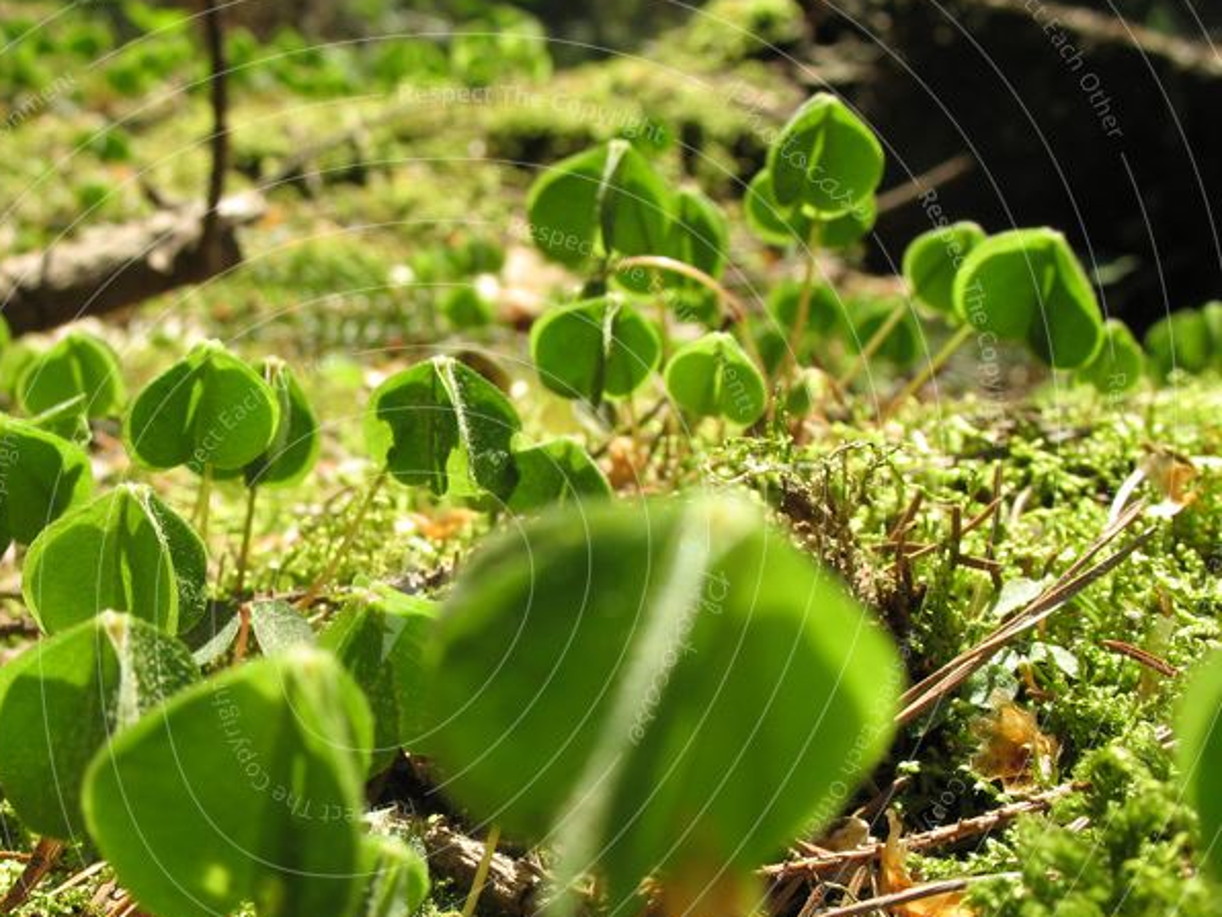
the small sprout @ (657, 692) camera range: 4.3 inches.
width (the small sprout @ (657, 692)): 0.8 inches.
